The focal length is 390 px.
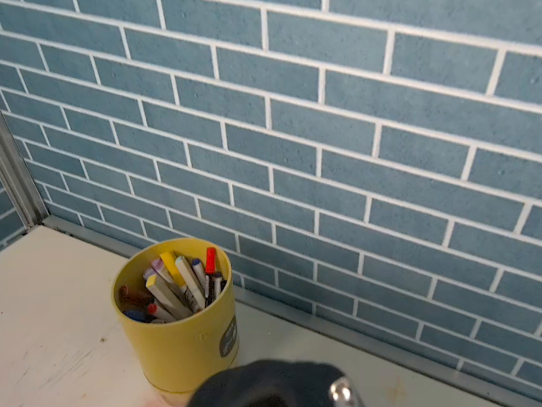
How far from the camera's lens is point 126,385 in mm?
509

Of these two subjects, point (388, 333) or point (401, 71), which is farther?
point (388, 333)

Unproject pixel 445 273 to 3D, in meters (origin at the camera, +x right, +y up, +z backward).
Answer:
(0.207, -0.078, -0.429)

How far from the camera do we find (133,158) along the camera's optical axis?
1.958 ft

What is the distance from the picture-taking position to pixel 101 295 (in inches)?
24.73

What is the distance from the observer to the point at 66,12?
514mm

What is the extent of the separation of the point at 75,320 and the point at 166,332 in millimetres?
275

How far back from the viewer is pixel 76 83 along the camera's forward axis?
573 millimetres

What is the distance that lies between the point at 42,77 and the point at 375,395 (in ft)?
1.993

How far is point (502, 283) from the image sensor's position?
0.398 m

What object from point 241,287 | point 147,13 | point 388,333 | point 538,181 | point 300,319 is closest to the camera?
point 538,181

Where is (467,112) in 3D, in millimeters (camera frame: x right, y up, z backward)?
(180, 77, -330)

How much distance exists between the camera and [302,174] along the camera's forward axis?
459mm

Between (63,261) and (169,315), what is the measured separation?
1.095ft

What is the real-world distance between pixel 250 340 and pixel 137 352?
0.164 metres

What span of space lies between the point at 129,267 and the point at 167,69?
216mm

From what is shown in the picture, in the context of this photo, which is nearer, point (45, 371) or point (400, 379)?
point (400, 379)

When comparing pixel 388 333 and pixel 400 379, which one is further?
pixel 388 333

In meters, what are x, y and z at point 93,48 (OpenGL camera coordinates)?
(-0.214, 0.178, -0.522)

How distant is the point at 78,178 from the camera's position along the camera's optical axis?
0.698 meters

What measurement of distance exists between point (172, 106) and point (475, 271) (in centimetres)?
40.7

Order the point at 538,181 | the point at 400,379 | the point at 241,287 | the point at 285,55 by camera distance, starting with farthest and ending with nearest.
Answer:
the point at 241,287 > the point at 400,379 > the point at 285,55 > the point at 538,181

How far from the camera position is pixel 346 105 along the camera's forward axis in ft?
1.267
